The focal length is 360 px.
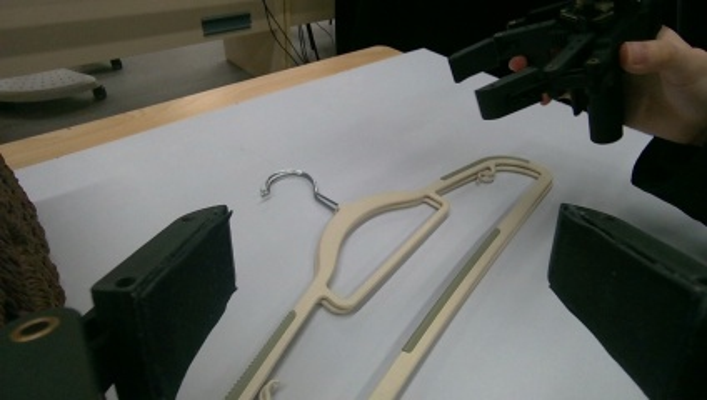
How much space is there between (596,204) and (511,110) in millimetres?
196

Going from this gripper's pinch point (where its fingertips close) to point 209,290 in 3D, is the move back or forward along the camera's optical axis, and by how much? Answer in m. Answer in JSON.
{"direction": "back", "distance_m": 0.032}

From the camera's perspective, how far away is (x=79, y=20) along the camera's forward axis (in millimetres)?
1122

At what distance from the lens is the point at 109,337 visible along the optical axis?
61mm

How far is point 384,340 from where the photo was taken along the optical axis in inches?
9.50

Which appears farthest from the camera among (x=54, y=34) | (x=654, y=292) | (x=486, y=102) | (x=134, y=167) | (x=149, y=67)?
(x=149, y=67)

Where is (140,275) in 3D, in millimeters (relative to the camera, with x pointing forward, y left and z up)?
(64, 38, -13)

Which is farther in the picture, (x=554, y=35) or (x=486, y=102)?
(x=554, y=35)

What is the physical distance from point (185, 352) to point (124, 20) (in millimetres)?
1487

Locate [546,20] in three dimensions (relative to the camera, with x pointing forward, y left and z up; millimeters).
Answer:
(289, -155, 145)

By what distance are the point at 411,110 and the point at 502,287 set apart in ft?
0.941

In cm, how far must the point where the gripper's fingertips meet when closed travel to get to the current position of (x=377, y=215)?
21.9

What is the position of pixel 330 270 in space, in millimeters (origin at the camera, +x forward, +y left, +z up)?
(275, 17, -54)

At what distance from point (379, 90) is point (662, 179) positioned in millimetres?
350

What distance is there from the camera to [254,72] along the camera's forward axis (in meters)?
1.922

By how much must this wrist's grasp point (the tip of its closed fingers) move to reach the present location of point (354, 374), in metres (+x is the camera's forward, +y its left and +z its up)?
(0.110, 0.009, -0.101)

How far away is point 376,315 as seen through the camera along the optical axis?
0.836 feet

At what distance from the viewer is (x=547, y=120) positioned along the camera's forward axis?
49.9 centimetres

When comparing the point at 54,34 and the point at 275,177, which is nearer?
the point at 275,177

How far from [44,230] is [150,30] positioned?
125.7 cm

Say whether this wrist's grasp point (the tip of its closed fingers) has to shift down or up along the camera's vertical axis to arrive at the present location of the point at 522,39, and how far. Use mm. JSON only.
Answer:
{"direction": "up", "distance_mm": 136}

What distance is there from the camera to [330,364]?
0.227 metres

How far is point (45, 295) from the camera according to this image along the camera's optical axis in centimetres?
19.5

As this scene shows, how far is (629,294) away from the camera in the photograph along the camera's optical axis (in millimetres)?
71

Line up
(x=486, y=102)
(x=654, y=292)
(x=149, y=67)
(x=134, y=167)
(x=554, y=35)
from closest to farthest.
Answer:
(x=654, y=292), (x=486, y=102), (x=554, y=35), (x=134, y=167), (x=149, y=67)

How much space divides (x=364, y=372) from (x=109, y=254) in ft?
0.694

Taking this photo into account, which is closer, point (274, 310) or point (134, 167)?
point (274, 310)
